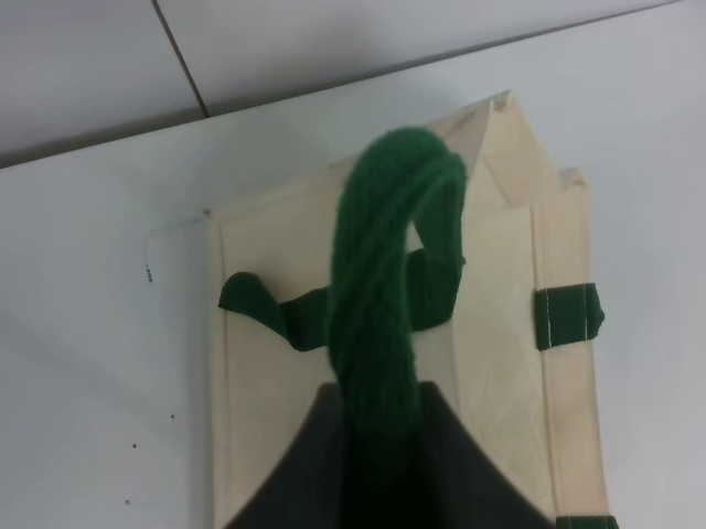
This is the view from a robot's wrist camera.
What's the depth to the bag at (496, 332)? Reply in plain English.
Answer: Depth: 46.9 cm.
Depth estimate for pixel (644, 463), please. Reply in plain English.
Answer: The camera is 48.0 cm from pixel (644, 463).
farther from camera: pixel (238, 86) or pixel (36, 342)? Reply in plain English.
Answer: Pixel (238, 86) is further.
